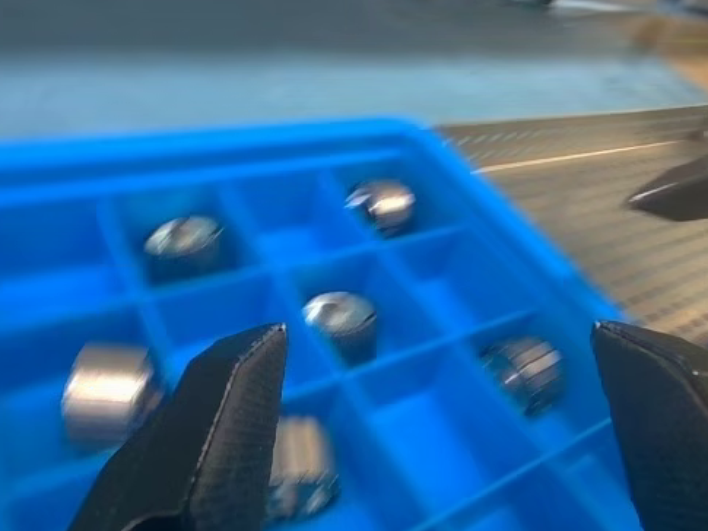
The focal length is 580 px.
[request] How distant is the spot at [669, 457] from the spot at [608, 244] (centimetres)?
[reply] 33.0 cm
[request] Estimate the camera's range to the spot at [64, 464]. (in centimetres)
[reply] 17.2 cm
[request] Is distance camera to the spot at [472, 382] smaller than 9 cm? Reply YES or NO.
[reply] NO
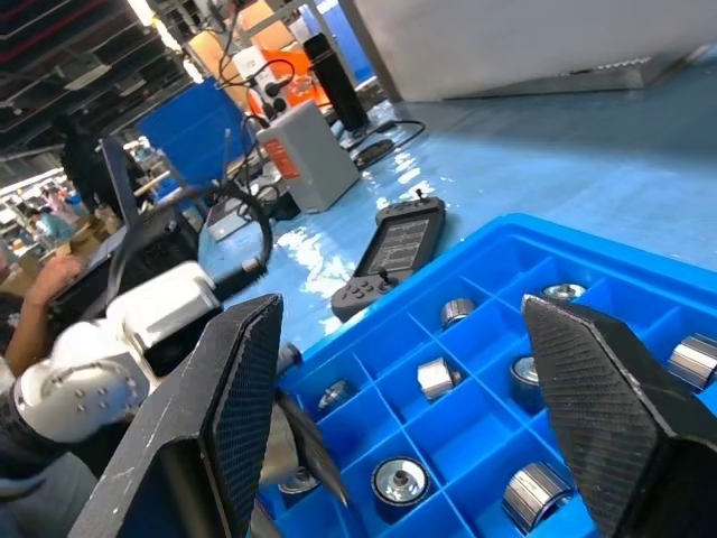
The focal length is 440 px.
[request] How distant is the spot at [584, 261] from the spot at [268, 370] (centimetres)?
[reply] 27.2 cm
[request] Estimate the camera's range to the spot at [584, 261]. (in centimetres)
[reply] 29.9 cm
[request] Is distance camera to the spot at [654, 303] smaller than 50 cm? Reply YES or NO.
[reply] YES
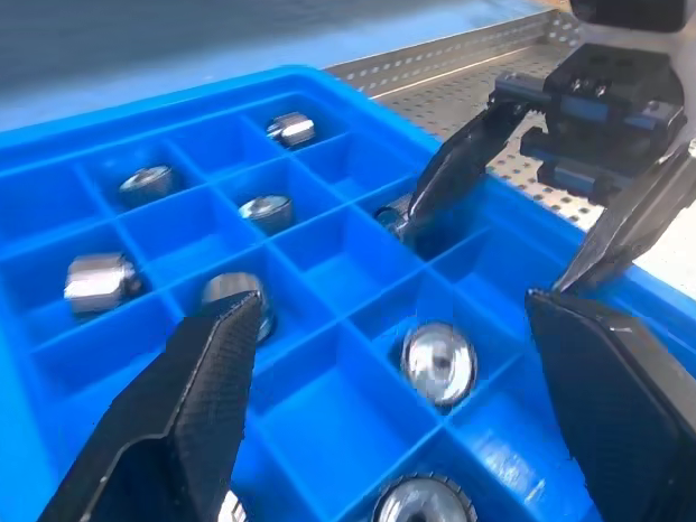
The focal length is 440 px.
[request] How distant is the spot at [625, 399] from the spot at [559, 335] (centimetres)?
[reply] 2.1 cm
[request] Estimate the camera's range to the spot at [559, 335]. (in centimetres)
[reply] 8.7 cm
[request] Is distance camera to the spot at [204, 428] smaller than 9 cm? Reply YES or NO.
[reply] YES
